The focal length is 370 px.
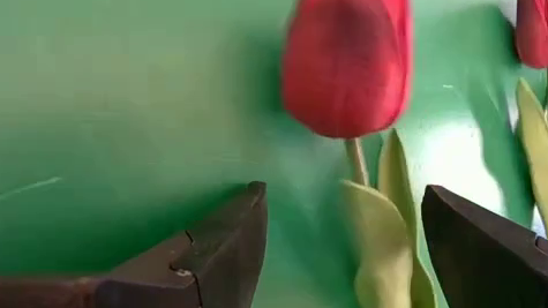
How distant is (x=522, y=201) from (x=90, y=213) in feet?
0.654

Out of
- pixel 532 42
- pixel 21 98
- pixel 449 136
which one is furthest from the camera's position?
pixel 532 42

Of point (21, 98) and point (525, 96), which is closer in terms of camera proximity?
point (21, 98)

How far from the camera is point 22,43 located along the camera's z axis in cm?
8.1

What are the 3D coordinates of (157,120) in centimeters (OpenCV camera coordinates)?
(-2.9, -0.8, 9.5)

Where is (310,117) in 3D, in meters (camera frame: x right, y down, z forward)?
(0.010, -0.010, 0.100)

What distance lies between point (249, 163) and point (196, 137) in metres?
0.017

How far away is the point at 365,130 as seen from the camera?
0.322ft

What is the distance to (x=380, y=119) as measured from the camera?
3.77 inches

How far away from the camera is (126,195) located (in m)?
0.091

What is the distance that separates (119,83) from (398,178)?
0.312 ft

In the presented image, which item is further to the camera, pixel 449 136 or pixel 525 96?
pixel 525 96

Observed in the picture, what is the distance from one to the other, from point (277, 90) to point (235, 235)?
0.051 metres

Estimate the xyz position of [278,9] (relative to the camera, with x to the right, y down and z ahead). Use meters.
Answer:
(0.001, -0.044, 0.112)

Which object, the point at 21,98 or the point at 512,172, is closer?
the point at 21,98

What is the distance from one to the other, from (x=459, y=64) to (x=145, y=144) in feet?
0.458

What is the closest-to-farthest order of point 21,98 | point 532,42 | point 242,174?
point 21,98 < point 242,174 < point 532,42

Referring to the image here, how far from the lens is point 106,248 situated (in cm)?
8.9

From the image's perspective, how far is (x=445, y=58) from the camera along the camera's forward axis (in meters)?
0.156

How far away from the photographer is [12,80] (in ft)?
0.262

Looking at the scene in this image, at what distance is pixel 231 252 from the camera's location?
0.250 feet

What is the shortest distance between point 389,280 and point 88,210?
8.8 cm

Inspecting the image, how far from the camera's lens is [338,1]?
8.9cm
